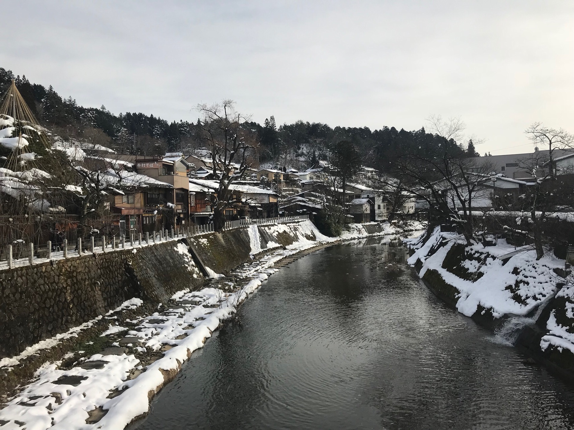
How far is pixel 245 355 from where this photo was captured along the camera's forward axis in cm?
1120

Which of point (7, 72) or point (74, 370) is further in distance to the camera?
point (7, 72)

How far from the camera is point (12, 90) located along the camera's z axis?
991 cm

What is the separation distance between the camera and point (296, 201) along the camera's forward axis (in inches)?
1991

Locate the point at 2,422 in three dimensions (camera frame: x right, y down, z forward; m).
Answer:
(-5.61, 4.10, 6.96)

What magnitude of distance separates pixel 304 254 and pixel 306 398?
84.7 ft

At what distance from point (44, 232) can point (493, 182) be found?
36604 mm

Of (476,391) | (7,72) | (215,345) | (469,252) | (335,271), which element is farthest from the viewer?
(7,72)

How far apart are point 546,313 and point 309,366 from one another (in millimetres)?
7742

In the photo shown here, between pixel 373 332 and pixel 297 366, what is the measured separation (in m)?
3.93

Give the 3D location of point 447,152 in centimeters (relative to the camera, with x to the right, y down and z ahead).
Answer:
(1035, -403, 2273)

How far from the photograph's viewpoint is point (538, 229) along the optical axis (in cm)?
1352

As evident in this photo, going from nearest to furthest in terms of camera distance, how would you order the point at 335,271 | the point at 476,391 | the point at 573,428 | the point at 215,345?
the point at 573,428
the point at 476,391
the point at 215,345
the point at 335,271

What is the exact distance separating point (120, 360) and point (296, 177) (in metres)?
62.1

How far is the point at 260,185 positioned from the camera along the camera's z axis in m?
52.4

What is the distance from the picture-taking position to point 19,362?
870cm

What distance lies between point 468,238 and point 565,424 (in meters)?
12.7

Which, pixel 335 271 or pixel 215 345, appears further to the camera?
pixel 335 271

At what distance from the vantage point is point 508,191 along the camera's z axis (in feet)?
107

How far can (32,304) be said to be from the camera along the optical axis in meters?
9.91

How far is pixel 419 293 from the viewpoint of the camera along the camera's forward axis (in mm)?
18859

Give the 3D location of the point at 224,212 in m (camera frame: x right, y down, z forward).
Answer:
(-5.43, -0.19, 30.47)

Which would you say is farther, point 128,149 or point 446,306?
point 128,149
